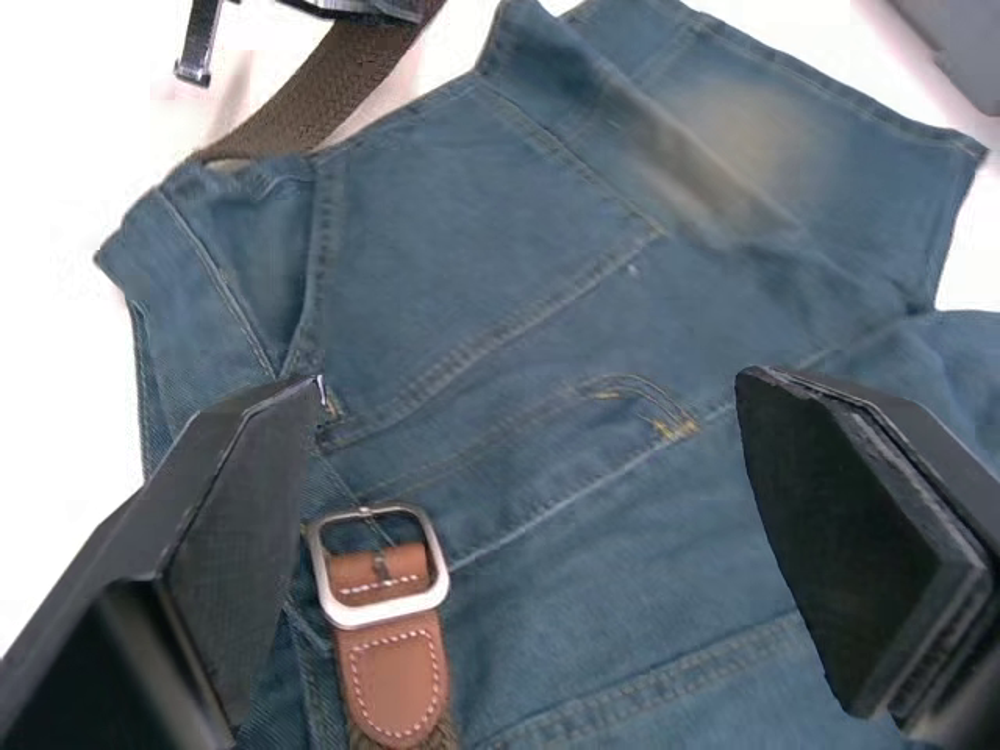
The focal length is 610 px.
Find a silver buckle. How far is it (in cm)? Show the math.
Pixel: (349, 617)
Endpoints: (315, 578), (441, 547)
Apparent size = √((441 − 315)² + (578 − 547)²) = 130 px
True size ≈ 4.3 cm
Depth = focal length × true size / apparent size = 610 × 4.3 / 130 = 20.2 cm
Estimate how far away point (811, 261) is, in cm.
33.1
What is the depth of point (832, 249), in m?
0.339
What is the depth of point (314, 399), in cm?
10.3
